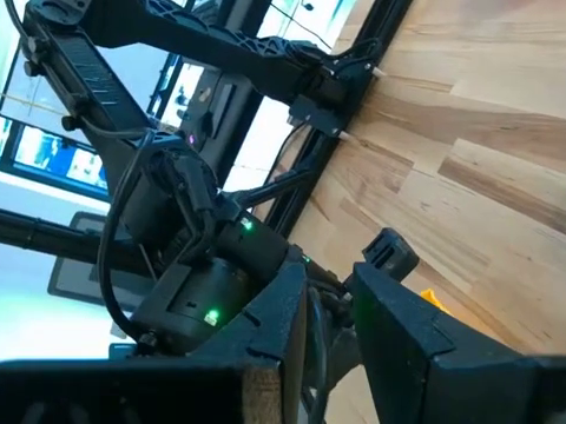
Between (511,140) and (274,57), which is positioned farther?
(274,57)

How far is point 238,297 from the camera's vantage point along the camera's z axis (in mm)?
257

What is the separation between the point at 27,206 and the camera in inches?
113.42

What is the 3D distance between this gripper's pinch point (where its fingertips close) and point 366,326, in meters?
0.02

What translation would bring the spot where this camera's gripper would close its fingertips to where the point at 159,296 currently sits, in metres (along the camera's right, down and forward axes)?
(-0.092, 0.034, 0.135)

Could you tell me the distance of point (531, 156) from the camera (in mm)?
338

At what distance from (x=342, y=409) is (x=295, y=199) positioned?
0.33 metres

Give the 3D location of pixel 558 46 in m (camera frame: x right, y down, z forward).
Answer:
(0.258, -0.156, 0.348)

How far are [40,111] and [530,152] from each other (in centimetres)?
322.7

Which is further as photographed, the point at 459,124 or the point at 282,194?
the point at 282,194

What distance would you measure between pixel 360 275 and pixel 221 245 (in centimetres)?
19.1

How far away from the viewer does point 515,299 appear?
31.2 cm

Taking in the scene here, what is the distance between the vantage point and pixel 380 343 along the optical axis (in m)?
0.08

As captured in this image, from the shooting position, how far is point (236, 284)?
261 mm

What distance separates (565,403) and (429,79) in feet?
1.69

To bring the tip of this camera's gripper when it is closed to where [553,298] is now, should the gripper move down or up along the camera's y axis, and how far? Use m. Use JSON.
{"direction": "down", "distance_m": 0.048}

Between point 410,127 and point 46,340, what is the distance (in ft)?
8.51

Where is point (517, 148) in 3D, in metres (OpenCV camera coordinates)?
(0.221, -0.060, 0.352)

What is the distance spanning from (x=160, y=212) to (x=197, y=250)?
1.64 inches

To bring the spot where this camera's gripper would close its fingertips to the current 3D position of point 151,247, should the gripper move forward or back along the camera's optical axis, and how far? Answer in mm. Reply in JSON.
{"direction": "forward", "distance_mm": 191}

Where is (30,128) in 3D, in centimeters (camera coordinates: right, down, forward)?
(-185.9, -61.2, 285.4)

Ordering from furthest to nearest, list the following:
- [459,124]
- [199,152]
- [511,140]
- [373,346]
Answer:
[199,152] → [459,124] → [511,140] → [373,346]

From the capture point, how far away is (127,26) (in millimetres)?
412

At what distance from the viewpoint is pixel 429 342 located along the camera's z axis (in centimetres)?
6.2

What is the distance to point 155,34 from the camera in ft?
1.42

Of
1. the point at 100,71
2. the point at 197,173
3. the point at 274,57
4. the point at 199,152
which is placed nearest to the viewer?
the point at 197,173
